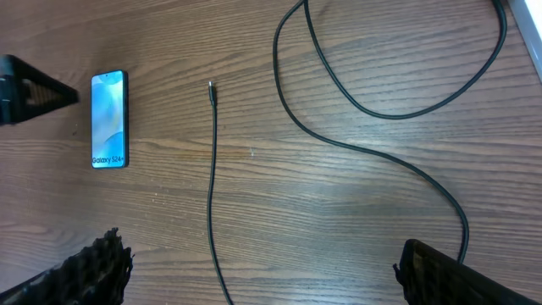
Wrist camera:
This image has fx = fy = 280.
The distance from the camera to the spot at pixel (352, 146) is 31.9 cm.
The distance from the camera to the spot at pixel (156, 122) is 42.2 cm.
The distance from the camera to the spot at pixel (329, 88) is 33.2 cm.
